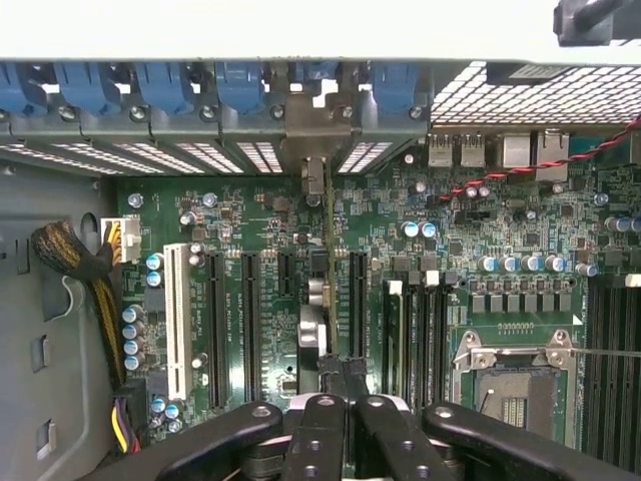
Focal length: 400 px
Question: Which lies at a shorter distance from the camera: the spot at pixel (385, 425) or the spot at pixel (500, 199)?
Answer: The spot at pixel (385, 425).

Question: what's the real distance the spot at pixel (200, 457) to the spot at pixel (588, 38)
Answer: 11.8 cm.

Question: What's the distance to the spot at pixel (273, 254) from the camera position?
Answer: 22.9 cm.

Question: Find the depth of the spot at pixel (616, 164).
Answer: 22.6 cm.

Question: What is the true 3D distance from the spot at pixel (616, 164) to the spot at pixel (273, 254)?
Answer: 20.5 cm.

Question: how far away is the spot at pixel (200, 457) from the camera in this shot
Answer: 8.4 cm.

